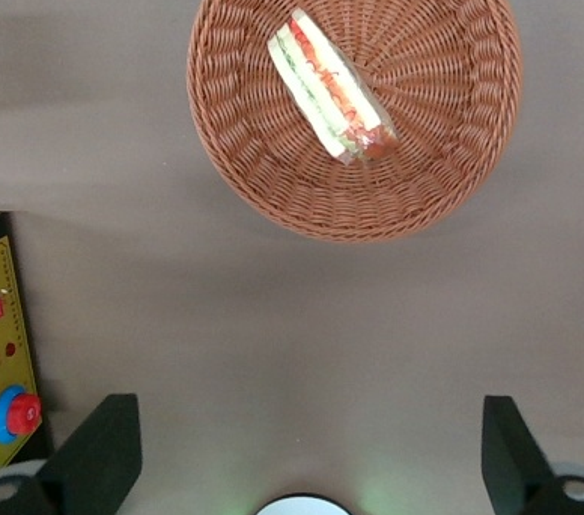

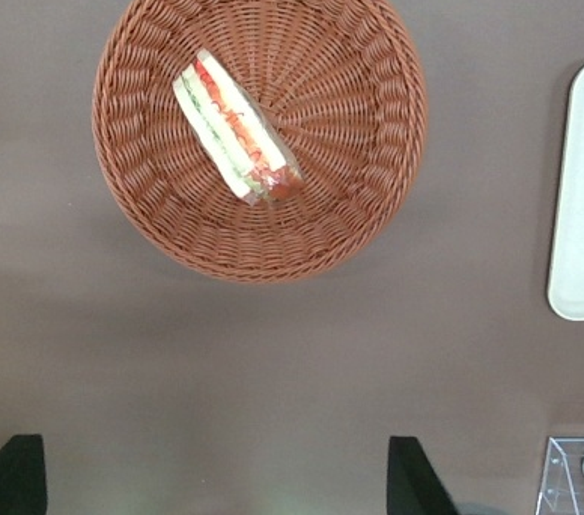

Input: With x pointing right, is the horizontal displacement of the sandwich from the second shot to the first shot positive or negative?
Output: positive
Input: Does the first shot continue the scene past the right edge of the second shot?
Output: no
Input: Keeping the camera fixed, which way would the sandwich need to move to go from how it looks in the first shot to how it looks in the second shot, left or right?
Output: left
